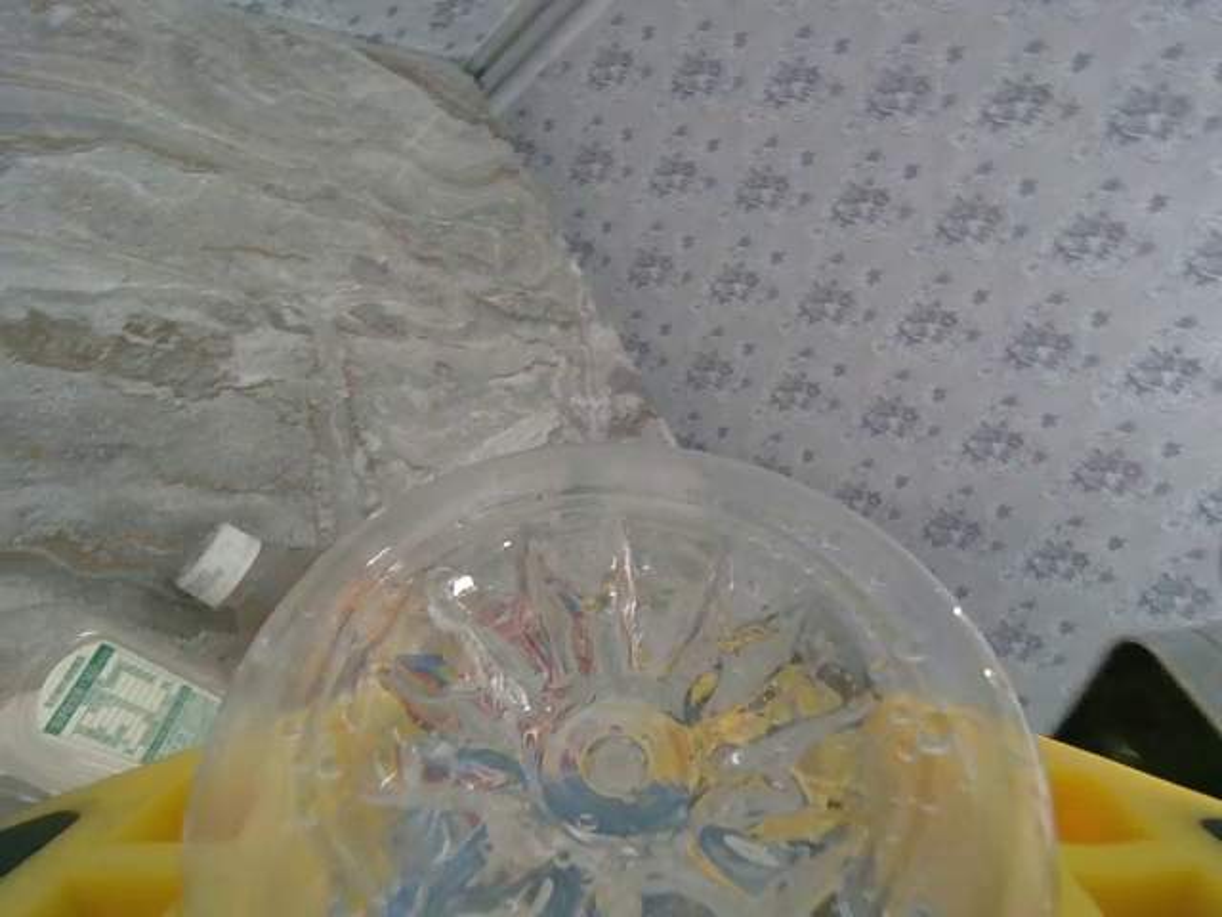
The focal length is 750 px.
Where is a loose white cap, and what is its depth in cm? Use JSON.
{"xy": [216, 562], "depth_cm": 28.5}
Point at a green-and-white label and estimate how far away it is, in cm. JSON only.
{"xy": [104, 698], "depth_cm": 22.7}
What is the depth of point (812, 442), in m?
0.696
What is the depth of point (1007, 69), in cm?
54.6
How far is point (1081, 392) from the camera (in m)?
0.577
